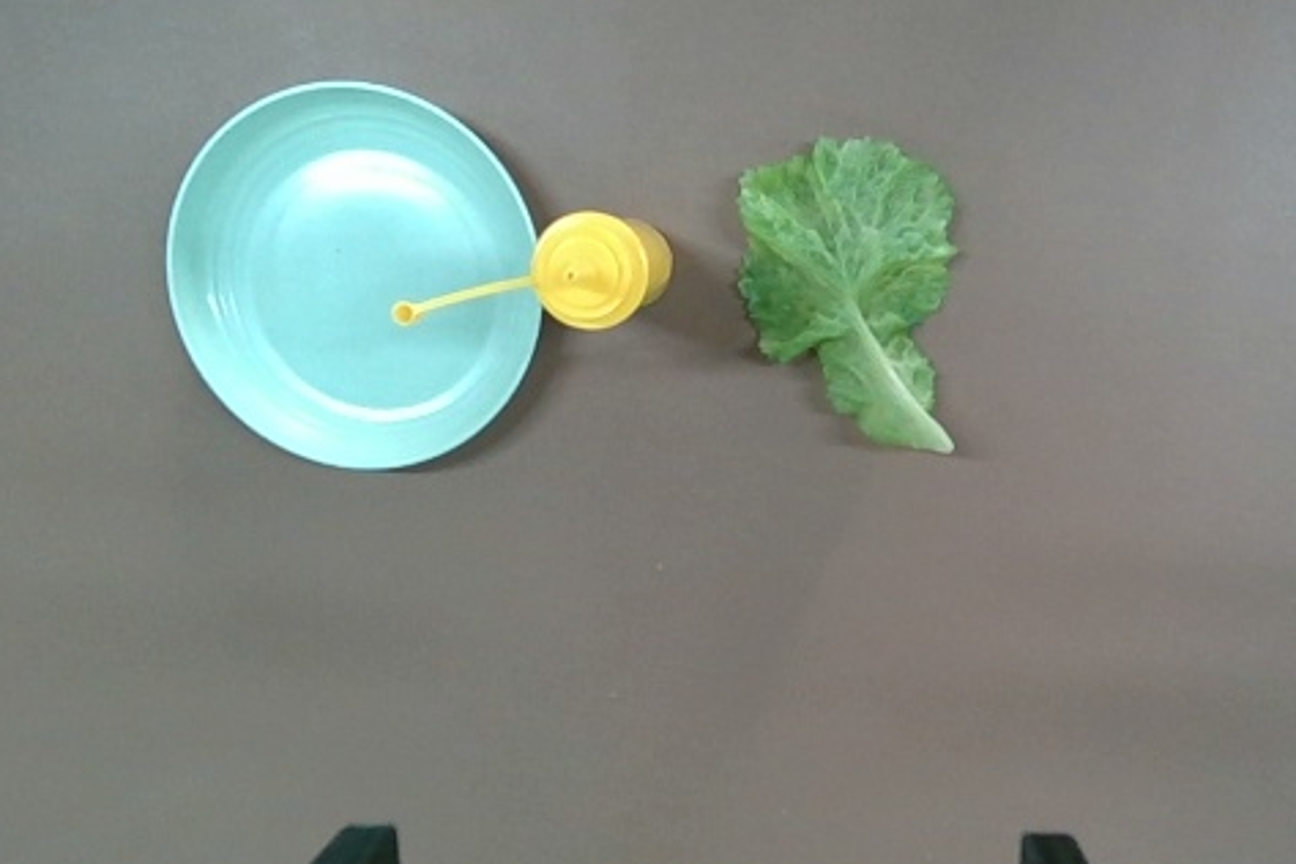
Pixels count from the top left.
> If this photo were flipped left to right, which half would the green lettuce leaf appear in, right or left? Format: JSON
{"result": "left"}
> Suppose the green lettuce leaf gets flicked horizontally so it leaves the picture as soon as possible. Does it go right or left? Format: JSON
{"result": "right"}
